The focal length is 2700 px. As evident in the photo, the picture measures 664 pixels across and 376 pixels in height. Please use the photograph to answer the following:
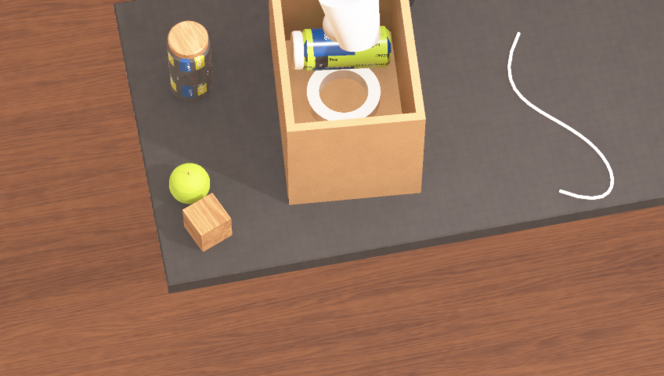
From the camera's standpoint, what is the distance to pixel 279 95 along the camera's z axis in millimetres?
4013

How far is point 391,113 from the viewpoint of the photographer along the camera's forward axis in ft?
13.551

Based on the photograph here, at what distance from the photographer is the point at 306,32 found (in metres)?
4.095

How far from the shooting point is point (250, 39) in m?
4.198

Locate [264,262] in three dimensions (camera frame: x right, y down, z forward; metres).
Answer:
(-0.101, 0.111, 4.010)

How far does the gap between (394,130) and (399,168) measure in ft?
0.381

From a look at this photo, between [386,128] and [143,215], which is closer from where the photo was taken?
[386,128]

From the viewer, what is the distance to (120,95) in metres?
5.194

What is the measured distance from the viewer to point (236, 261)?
4.012 m

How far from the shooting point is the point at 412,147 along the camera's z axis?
3.943 m

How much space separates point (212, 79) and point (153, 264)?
949 mm

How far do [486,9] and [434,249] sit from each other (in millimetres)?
902

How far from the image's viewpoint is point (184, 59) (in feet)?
13.233

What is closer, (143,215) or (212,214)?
(212,214)

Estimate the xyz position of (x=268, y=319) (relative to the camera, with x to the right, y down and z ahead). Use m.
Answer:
(-0.117, 0.243, 4.964)

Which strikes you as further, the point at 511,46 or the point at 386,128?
the point at 511,46

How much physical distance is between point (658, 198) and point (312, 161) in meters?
0.538
